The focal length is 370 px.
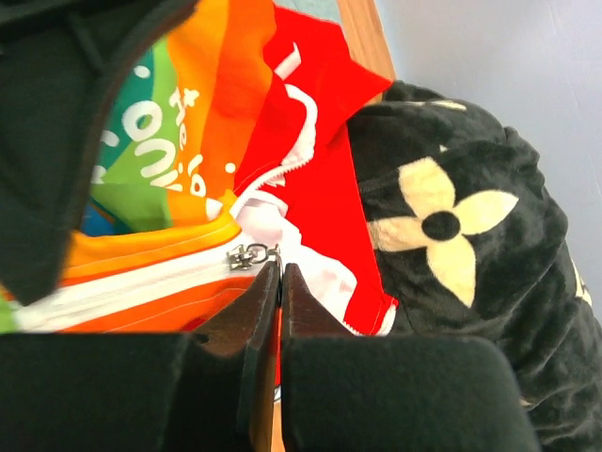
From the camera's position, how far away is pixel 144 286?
141 mm

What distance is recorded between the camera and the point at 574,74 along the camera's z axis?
0.522 metres

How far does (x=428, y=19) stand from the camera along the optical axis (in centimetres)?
62.6

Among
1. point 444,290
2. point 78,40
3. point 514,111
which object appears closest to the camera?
point 78,40

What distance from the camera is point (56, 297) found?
131 mm

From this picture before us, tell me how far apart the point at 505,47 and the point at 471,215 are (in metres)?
0.386

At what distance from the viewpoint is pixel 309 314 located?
0.090m

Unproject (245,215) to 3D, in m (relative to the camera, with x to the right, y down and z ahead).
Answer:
(-0.044, -0.007, 0.300)

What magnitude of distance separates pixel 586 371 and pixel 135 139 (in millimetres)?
463

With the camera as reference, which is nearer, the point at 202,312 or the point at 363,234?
the point at 202,312

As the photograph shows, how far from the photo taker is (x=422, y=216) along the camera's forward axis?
0.338 m

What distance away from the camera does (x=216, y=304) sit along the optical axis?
157mm

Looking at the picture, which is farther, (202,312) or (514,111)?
(514,111)

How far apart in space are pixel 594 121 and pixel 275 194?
19.72 inches

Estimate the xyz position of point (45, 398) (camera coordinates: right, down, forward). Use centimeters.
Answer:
(-2.1, 1.4, 3.0)

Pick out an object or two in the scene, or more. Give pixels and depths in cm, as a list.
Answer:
- metal zipper slider (246,255): 16.2 cm

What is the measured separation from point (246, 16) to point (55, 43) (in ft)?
0.631

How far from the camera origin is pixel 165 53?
0.222 m
